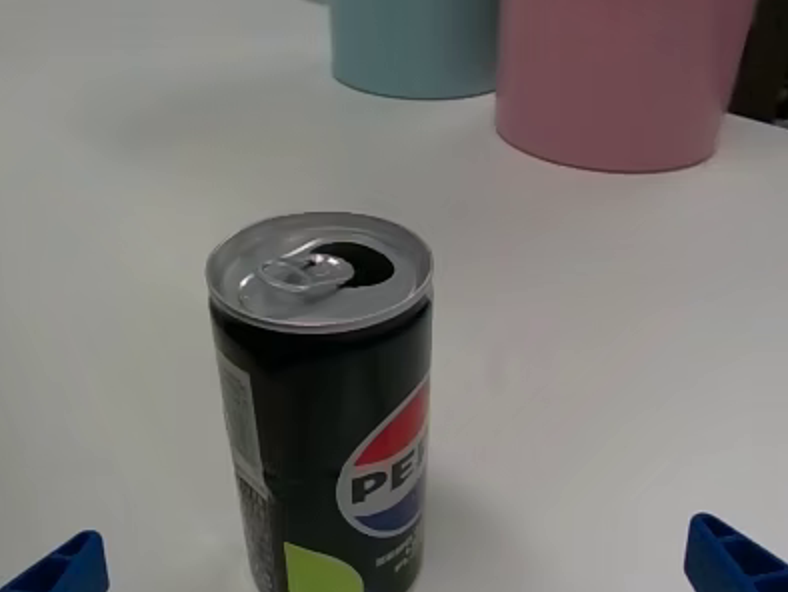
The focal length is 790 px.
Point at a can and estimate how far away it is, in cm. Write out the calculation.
Position in the image: (321, 445)
Opposite edges: (227, 421), (427, 421)
Span in pixels = 427 - 227 = 200 px
Real span ≈ 4.8 cm
Distance = focal length * real span / span in pixels = 790 * 4.8 / 200 = 19.0 cm
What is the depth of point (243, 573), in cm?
23.4
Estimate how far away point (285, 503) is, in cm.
18.9
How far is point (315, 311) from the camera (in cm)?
16.5
